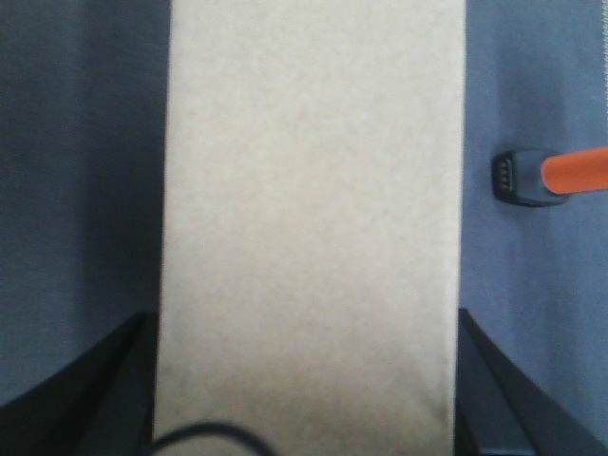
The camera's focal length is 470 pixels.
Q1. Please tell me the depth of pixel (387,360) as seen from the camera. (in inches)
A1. About 3.2 inches.

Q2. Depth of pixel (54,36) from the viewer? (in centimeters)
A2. About 23.3 centimeters.

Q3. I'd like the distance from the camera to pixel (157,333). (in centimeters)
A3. About 9.5 centimeters.

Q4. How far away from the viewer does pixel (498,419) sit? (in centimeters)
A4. About 7.2 centimeters.

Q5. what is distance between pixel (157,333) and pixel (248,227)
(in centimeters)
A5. About 3.1 centimeters.

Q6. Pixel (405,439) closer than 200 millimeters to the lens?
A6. Yes.

